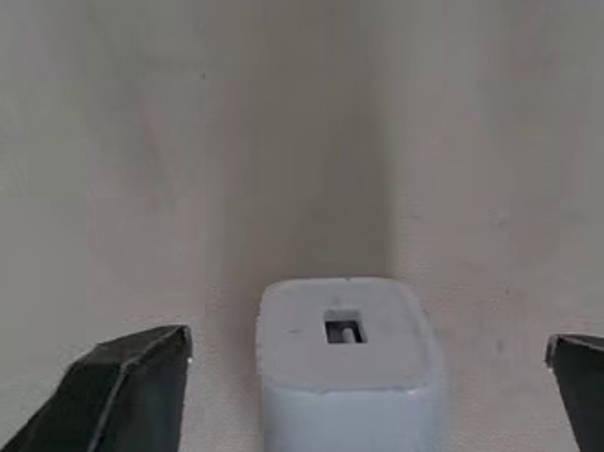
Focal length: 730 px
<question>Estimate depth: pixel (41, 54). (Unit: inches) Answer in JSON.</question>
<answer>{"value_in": 4.4}</answer>
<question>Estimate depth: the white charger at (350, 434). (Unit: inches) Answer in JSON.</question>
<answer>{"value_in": 3.5}</answer>
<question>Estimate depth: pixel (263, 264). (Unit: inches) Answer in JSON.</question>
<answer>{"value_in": 4.8}</answer>
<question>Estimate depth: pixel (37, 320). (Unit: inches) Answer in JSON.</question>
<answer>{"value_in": 4.8}</answer>
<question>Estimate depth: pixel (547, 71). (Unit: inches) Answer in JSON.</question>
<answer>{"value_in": 4.5}</answer>
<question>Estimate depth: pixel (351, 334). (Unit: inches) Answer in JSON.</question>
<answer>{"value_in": 3.9}</answer>
